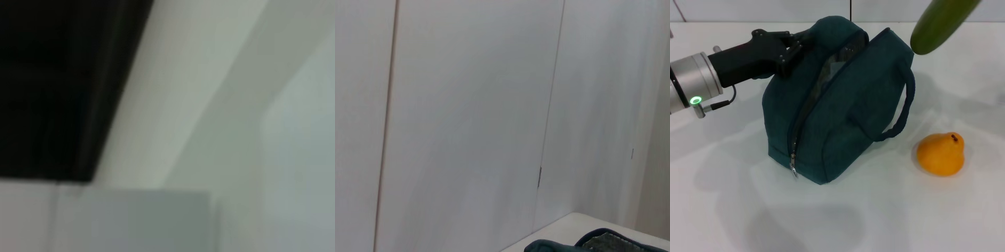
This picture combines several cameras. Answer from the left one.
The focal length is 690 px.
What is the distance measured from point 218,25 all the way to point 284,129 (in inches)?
20.61

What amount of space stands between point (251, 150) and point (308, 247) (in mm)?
300

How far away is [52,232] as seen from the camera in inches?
53.18

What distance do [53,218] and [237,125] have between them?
0.396m

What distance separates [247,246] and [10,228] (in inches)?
18.08

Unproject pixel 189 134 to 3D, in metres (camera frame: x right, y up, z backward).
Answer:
(0.051, -0.020, -1.632)

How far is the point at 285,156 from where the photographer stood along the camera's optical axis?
1060mm

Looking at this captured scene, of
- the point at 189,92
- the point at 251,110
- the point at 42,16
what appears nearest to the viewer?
the point at 251,110

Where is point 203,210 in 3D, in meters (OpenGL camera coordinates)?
(0.074, -0.172, -1.410)

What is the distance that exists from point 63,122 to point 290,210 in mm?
2874

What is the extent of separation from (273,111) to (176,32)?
82.8 cm

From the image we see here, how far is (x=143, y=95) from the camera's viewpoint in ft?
7.334

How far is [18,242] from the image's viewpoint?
52.50 inches

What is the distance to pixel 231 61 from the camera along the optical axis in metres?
1.407

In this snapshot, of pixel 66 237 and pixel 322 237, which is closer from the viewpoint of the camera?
pixel 322 237

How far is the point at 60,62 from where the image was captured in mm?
3604

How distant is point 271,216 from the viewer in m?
1.088

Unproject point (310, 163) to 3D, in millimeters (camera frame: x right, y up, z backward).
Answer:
(203, -53, -969)

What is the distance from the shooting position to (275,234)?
3.475 feet

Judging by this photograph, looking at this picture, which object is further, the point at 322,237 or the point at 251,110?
the point at 251,110

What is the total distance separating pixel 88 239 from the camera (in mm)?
1355

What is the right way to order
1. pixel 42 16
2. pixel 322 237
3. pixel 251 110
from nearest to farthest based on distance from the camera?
pixel 322 237, pixel 251 110, pixel 42 16

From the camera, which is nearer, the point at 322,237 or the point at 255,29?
the point at 322,237
